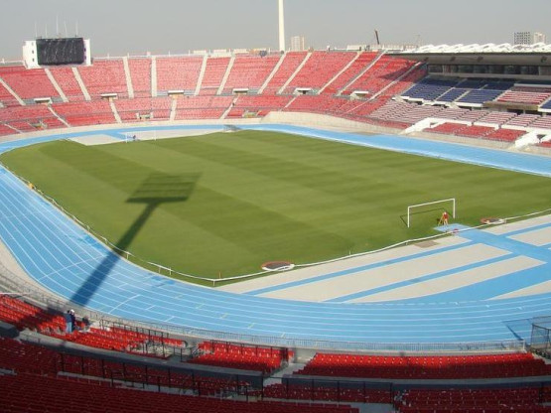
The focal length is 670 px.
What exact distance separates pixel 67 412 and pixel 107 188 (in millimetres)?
33061

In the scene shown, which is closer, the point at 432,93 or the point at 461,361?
the point at 461,361

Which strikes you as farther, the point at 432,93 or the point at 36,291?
the point at 432,93

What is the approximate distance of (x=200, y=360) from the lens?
18.4m

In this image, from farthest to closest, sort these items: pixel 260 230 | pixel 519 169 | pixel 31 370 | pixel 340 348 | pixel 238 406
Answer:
pixel 519 169, pixel 260 230, pixel 340 348, pixel 31 370, pixel 238 406

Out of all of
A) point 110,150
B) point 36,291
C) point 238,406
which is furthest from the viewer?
point 110,150

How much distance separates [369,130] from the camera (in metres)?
70.8

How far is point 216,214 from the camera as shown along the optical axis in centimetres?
3581

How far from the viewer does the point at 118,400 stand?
1304 cm

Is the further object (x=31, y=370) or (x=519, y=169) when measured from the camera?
(x=519, y=169)

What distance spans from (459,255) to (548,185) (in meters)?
16.5

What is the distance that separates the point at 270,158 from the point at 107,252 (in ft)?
81.7

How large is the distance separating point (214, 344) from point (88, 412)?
8.15 metres

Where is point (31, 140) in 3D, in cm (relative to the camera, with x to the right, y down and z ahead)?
(-2577, -697, 7089)

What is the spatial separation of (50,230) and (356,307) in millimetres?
17893

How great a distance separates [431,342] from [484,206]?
57.9 ft

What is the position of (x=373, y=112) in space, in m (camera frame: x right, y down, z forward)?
(11.06, -10.55, 74.88)

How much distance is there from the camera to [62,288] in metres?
26.3

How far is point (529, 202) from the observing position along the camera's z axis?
37570 millimetres

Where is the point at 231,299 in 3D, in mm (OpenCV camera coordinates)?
(-1618, 3443, 24781)

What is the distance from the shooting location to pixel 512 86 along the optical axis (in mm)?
67905

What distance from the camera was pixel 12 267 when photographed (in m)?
28.7

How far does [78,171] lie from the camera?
50009mm
